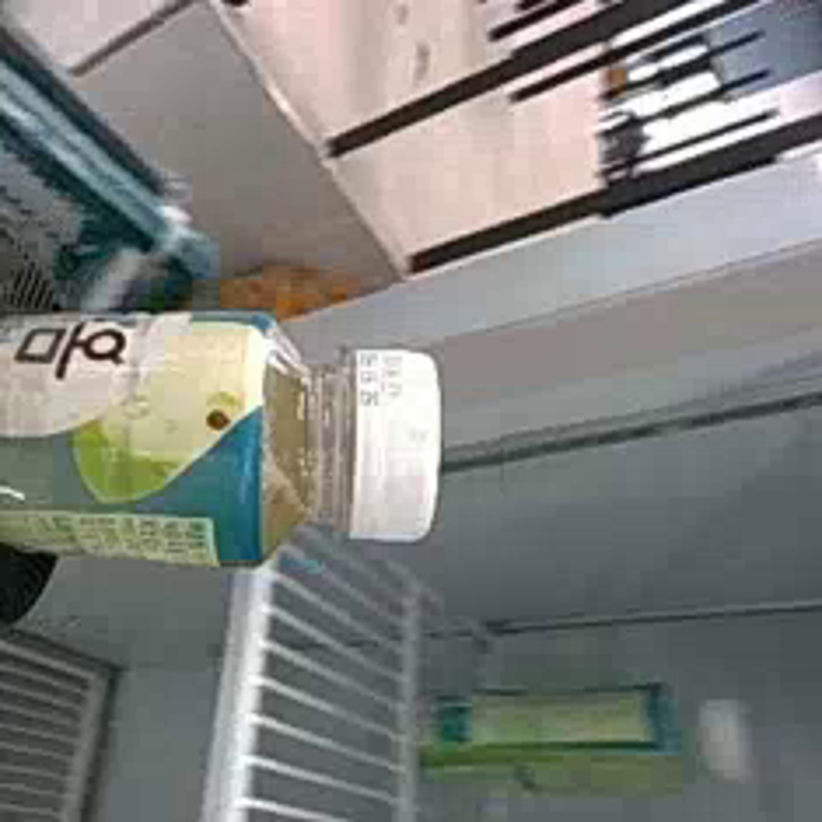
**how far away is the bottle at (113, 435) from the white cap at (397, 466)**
About 54 millimetres, straight-line.

